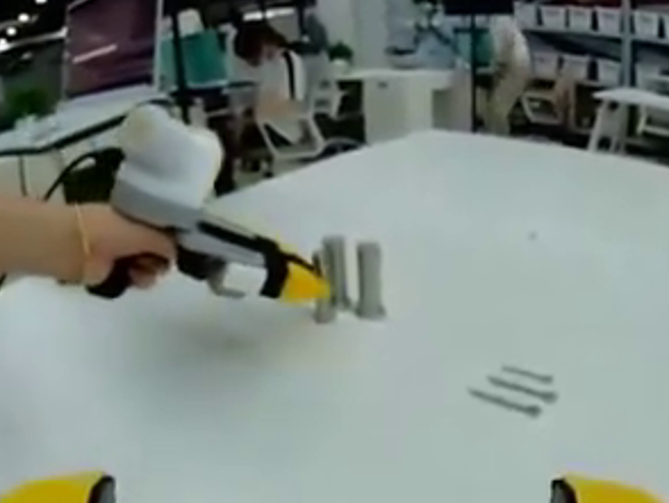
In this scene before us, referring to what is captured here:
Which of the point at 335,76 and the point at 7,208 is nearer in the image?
the point at 7,208

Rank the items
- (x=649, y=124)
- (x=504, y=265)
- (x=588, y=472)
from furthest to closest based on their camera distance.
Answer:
(x=649, y=124)
(x=504, y=265)
(x=588, y=472)

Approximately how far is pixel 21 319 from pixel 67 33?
0.731 metres

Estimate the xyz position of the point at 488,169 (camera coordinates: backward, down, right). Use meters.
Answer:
(-0.851, -0.152, 0.283)

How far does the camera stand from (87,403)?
1.034 ft

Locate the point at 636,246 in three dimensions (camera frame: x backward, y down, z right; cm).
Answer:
(-51.4, -0.9, 37.3)

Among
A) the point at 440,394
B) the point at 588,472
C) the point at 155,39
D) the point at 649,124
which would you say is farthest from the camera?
the point at 649,124

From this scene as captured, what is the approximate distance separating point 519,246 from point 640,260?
150mm

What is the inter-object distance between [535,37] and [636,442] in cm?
551.8

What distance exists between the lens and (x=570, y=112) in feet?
12.607

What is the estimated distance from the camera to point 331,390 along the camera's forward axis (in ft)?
1.069

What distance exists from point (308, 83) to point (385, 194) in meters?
1.951

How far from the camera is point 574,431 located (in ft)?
0.873

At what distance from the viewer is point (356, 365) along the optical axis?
1.153 feet

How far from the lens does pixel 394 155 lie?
972 mm

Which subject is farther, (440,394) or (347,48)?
(347,48)

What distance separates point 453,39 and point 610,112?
1.721 metres

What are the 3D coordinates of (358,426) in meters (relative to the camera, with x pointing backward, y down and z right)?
(-0.292, 0.111, 0.016)

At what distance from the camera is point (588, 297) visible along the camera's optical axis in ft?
1.370

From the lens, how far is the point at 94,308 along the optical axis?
45.4 centimetres

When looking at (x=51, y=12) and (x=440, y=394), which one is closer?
(x=440, y=394)

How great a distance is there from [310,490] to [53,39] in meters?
5.833

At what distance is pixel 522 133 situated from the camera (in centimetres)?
417.9
